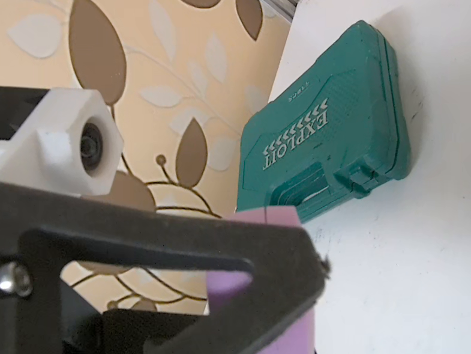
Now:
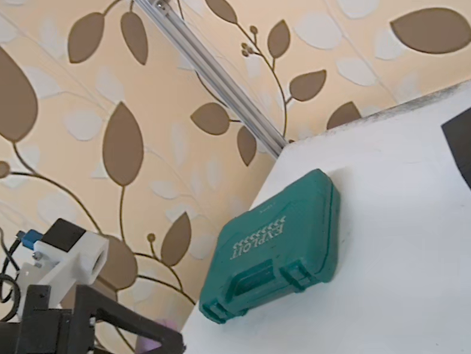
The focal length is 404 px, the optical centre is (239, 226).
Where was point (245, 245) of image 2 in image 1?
[279, 148]
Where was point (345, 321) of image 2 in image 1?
[441, 229]
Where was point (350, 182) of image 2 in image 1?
[406, 30]
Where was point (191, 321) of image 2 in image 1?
hidden
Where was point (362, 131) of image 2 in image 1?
out of view
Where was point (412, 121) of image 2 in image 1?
out of view
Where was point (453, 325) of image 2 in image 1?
out of view
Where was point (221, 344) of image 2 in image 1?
hidden
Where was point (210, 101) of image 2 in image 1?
out of view
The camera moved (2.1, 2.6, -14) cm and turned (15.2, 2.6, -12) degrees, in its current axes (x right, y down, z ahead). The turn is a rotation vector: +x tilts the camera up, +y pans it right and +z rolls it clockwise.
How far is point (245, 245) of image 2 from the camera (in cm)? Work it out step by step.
In image 1: (279, 148)
Lens distortion: small, but non-square pixels can throw off triangulation
Depth ≈ 68.5 cm
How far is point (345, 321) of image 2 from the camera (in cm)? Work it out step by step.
In image 1: (441, 229)
Lens distortion: small, but non-square pixels can throw off triangulation
Depth ≈ 48.9 cm
